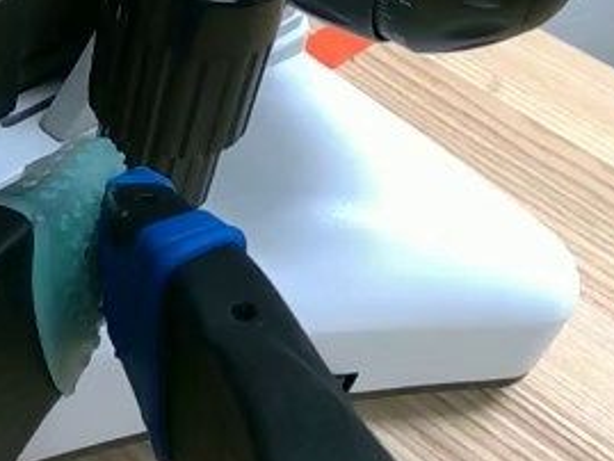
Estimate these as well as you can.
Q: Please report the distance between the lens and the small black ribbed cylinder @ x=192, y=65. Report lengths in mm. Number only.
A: 130
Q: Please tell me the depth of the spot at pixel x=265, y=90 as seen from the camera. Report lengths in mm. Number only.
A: 231
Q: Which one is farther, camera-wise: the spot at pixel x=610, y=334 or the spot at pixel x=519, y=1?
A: spot at pixel x=610, y=334
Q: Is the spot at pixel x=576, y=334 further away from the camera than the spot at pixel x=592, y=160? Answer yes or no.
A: No.
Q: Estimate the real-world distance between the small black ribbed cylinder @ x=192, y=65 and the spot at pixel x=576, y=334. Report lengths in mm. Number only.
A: 195
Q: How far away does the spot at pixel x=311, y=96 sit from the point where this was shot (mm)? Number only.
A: 236
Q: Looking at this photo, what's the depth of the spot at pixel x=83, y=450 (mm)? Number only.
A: 208
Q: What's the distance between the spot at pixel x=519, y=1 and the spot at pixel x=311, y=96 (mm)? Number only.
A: 82
